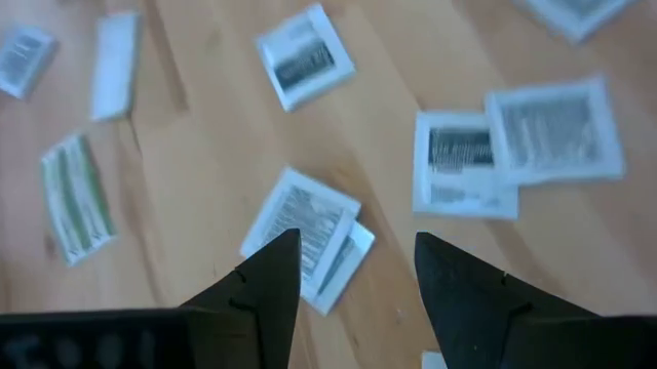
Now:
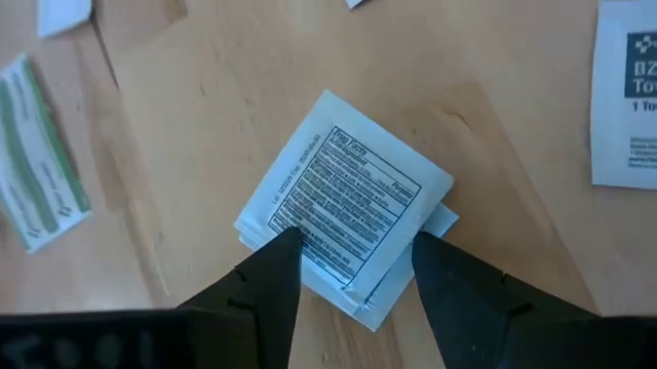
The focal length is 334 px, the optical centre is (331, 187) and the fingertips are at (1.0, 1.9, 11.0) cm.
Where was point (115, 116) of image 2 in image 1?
[137, 174]
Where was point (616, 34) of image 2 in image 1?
[424, 128]
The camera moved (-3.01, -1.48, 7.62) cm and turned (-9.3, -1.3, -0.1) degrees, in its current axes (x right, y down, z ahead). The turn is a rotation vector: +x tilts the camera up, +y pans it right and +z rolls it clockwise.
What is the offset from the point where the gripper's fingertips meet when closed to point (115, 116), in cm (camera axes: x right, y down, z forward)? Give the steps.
In image 1: (137, 174)
Lens distortion: small
Corrected for the turn = (137, 174) rotated by (9.3, 1.3, 0.1) degrees = (143, 119)
Parallax in x = 143 - 115 = 28 px
Pixels from centre = 143 - 331 = -188 px
Depth = (focal length · move right - pixels from centre · move ahead) / parallax = (334 · (-3.01) - (-188) · 7.62) / 28 = (-1005.34 - (-1432.56)) / 28 = 427.22 / 28 = 15.3 cm
Right of the camera = (x - centre x) · depth / focal length = (115 - 331) · 15.3 / 334 = -9.9 cm
Down from the camera = (y - centre y) · depth / focal length = (116 - 187) · 15.3 / 334 = -3.3 cm
From the fingertips = (right, down, depth) - fingertips = (-9.9, -3.3, 15.3) - (1.0, 1.9, 11.0) = (-10.9, -5.2, 4.3) cm
Is that point where the fingertips would close? no
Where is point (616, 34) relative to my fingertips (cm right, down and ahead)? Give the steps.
In image 1: (424, 128)
Lens distortion: small
Corrected for the turn = (424, 128) rotated by (9.3, 1.3, 0.1) degrees = (437, 69)
Parallax in x = 437 - 616 = -179 px
Pixels from centre = 437 - 331 = 106 px
Depth = (focal length · move right - pixels from centre · move ahead) / parallax = (334 · (-3.01) - 106 · 7.62) / (-179) = (-1005.34 - 807.72) / (-179) = -1813.06 / (-179) = 10.1 cm
Right of the camera = (x - centre x) · depth / focal length = (616 - 331) · 10.1 / 334 = 8.6 cm
Down from the camera = (y - centre y) · depth / focal length = (34 - 187) · 10.1 / 334 = -4.6 cm
From the fingertips = (right, down, depth) - fingertips = (8.6, -4.6, 10.1) - (1.0, 1.9, 11.0) = (7.6, -6.5, -0.9) cm
Is that point where the fingertips would close? no
